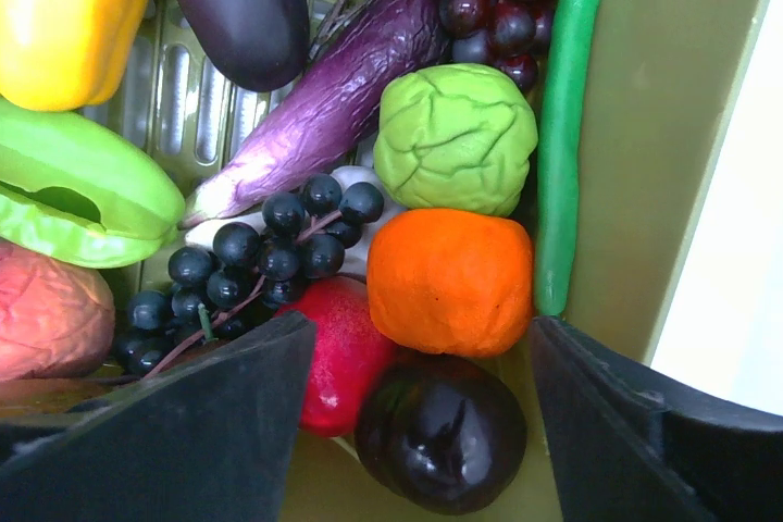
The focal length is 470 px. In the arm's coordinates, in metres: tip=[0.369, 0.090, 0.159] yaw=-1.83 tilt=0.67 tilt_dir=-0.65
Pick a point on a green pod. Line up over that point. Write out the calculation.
Green pod: at (74, 196)
Where the gripper would land: (396, 286)
Offset right in the picture: about -0.117 m
Offset up in the picture: about 0.032 m
Picture right, in the arm's axes = (cos(yaw), sin(yaw)) = (cos(-1.83), sin(-1.83)) = (-0.256, -0.967)
Picture up, in the arm's axes = (-sin(yaw), cos(yaw)) = (0.967, -0.256)
Move = offset right * picture right + offset up * picture up = -0.117 * (-0.256, -0.967) + 0.032 * (0.967, -0.256) = (0.061, 0.105) m
New position = tip + move = (0.369, 0.090) + (0.061, 0.105) = (0.430, 0.195) m
Length of the move = sqrt(0.061^2 + 0.105^2) = 0.121 m
Lined up before the move (within 0.02 m)? 0.121 >= 0.02, so no
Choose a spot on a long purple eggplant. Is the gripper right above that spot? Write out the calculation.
Long purple eggplant: at (392, 42)
Where the gripper would land: (396, 286)
Offset right in the picture: about 0.008 m
Offset up in the picture: about 0.093 m
Picture right, in the arm's axes = (cos(yaw), sin(yaw)) = (cos(-1.83), sin(-1.83)) = (-0.256, -0.967)
Picture up, in the arm's axes = (-sin(yaw), cos(yaw)) = (0.967, -0.256)
Move = offset right * picture right + offset up * picture up = 0.008 * (-0.256, -0.967) + 0.093 * (0.967, -0.256) = (0.088, -0.032) m
New position = tip + move = (0.369, 0.090) + (0.088, -0.032) = (0.457, 0.058) m
Length of the move = sqrt(0.088^2 + (-0.032)^2) = 0.094 m
Lined up (within 0.02 m)? 0.094 >= 0.02, so no
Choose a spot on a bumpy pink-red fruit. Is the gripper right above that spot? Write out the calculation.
Bumpy pink-red fruit: at (42, 307)
Where the gripper would land: (396, 286)
Offset right in the picture: about -0.130 m
Offset up in the picture: about -0.008 m
Picture right, in the arm's axes = (cos(yaw), sin(yaw)) = (cos(-1.83), sin(-1.83)) = (-0.256, -0.967)
Picture up, in the arm's axes = (-sin(yaw), cos(yaw)) = (0.967, -0.256)
Move = offset right * picture right + offset up * picture up = -0.130 * (-0.256, -0.967) + (-0.008) * (0.967, -0.256) = (0.026, 0.128) m
New position = tip + move = (0.369, 0.090) + (0.026, 0.128) = (0.395, 0.218) m
Length of the move = sqrt(0.026^2 + 0.128^2) = 0.131 m
Lined up (within 0.02 m)? 0.131 >= 0.02, so no
